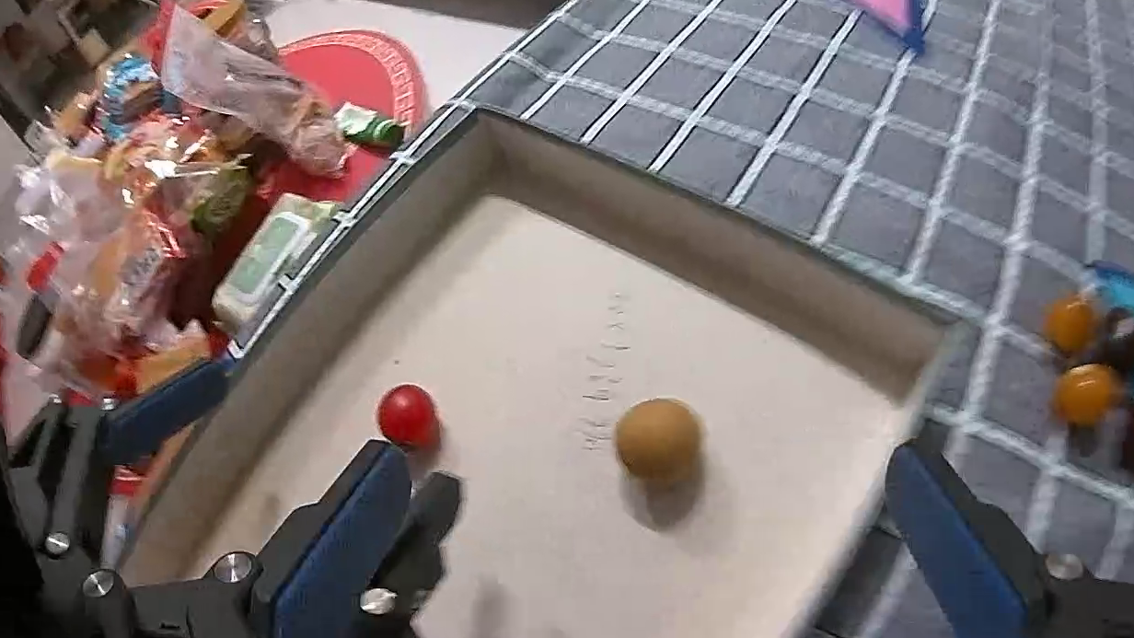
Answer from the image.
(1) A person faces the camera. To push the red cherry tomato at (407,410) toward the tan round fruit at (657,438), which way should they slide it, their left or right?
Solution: Left
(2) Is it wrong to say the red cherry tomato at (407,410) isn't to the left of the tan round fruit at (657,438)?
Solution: Yes
